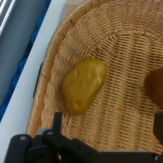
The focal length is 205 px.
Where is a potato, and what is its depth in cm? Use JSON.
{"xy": [83, 84], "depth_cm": 30.5}
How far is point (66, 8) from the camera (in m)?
0.40
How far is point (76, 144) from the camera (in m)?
0.11
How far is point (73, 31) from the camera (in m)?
0.33
